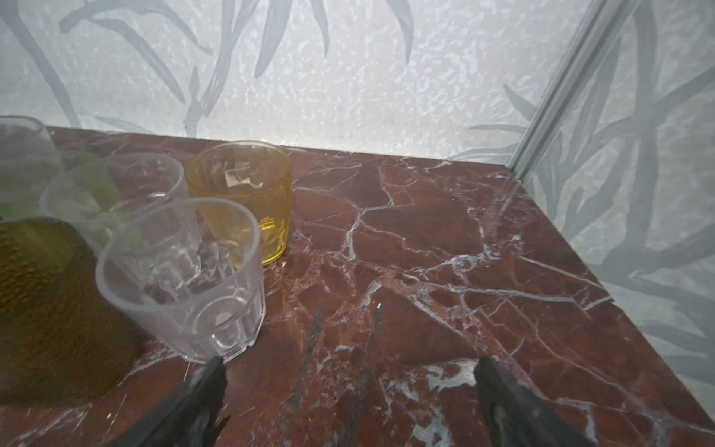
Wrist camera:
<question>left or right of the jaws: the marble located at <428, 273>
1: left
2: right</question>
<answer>2</answer>
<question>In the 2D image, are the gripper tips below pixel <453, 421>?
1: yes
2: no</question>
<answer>2</answer>
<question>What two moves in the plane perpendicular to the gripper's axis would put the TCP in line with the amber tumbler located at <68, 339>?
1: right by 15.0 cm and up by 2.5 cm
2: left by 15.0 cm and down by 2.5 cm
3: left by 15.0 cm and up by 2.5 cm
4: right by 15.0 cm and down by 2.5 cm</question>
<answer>2</answer>
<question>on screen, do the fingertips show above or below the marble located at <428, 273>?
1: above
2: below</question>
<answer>2</answer>
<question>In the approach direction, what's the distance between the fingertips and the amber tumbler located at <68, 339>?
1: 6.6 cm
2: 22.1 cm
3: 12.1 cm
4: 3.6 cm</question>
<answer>4</answer>
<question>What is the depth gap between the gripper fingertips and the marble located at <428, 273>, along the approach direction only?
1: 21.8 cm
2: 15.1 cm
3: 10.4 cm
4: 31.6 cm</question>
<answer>2</answer>
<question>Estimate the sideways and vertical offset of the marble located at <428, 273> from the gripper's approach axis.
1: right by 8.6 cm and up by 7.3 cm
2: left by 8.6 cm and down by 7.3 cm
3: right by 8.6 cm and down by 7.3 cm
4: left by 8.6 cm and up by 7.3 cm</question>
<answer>3</answer>
